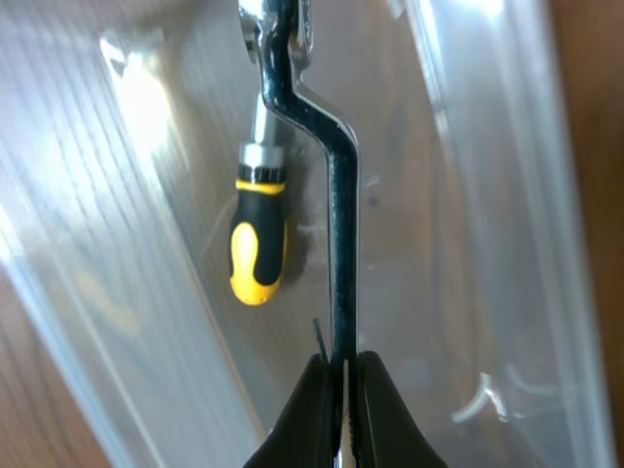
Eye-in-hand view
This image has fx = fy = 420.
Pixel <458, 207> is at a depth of 23 centimetres.
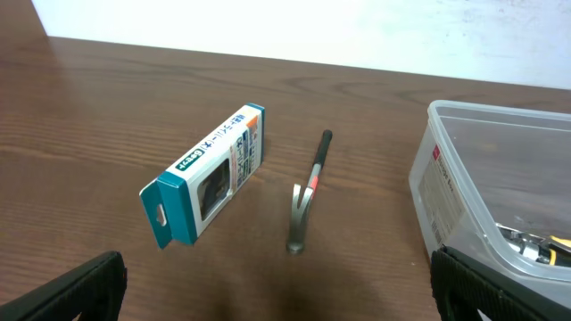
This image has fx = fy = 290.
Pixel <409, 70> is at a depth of 59 centimetres.
